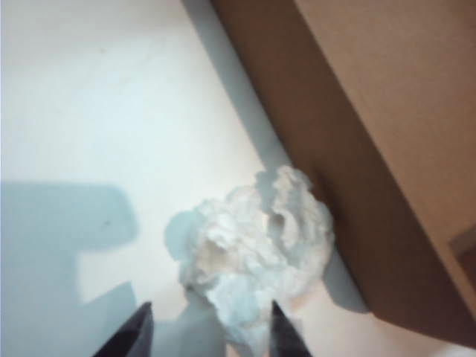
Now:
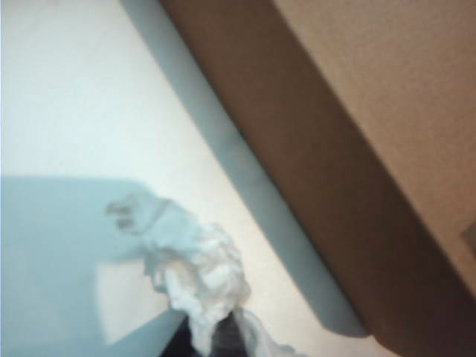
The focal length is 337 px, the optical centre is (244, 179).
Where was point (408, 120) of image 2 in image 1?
[411, 151]
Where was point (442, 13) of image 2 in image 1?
[445, 67]
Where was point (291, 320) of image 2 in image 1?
[311, 297]
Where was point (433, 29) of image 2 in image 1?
[436, 80]
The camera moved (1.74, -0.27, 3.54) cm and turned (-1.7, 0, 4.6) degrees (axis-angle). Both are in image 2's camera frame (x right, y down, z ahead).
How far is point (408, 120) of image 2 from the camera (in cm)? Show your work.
Same point in image 1: (411, 151)
Lens distortion: small
With the camera's turn undone = (411, 151) rotated by (1.7, 0, -4.6) degrees = (408, 128)
Parallax in y = 128 - 120 = 8 px, too small to triangulate
Depth ≈ 13.1 cm
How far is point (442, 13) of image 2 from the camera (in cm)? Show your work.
Same point in image 1: (445, 67)
Lens distortion: small
With the camera's turn undone = (445, 67) rotated by (1.7, 0, -4.6) degrees = (437, 40)
Parallax in y = 40 - 13 = 27 px
Pixels from centre = 40 - 179 = -139 px
Depth = (focal length · move down - pixels from centre · move ahead) / parallax = (337 · (-0.27) - (-139) · 3.54) / 27 = (-90.99 - (-492.06)) / 27 = 401.07 / 27 = 14.9 cm
